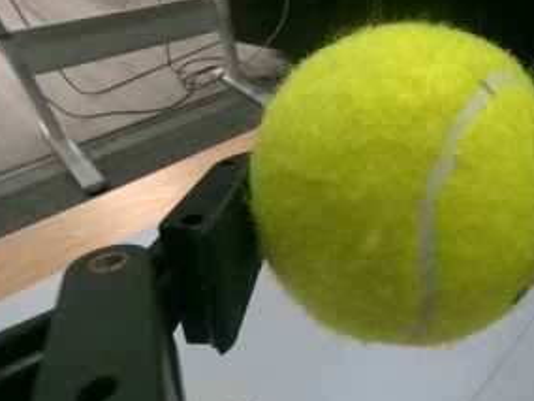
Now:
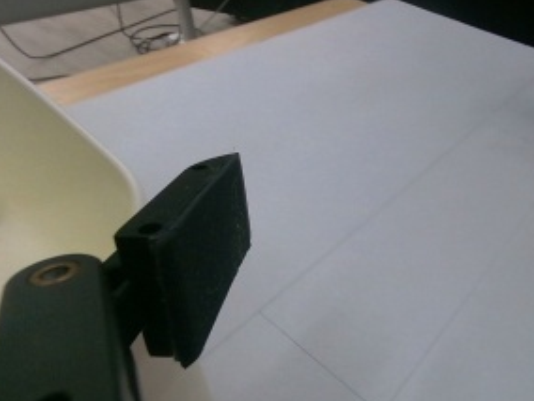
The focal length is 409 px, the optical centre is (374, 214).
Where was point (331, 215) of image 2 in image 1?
out of view
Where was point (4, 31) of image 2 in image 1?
[65, 67]
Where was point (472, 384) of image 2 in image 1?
out of view
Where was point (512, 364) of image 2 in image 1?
out of view
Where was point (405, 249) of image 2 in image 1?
out of view
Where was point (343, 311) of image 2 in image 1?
out of view
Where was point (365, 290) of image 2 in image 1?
out of view
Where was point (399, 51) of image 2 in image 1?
hidden
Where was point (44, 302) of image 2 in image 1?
on the gripper
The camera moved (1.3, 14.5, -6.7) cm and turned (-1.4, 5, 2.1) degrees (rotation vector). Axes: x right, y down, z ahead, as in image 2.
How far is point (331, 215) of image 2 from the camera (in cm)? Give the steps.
In image 1: out of view, so can't triangulate
Estimated depth ≈ 30.8 cm
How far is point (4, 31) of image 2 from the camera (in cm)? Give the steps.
In image 1: (65, 67)
Lens distortion: small
With the camera's turn undone = (65, 67) rotated by (1.4, -5, -2.1) degrees = (-5, 57)
Disparity in y = 57 - 31 = 26 px
Pixels from centre = 57 - 214 = -157 px
Depth = (focal length * move down - pixels from centre * move ahead) / disparity = (409 * 14.5 - (-157) * (-6.7)) / 26 = (5930.5 - 1051.9) / 26 = 4878.6 / 26 = 187.6 cm
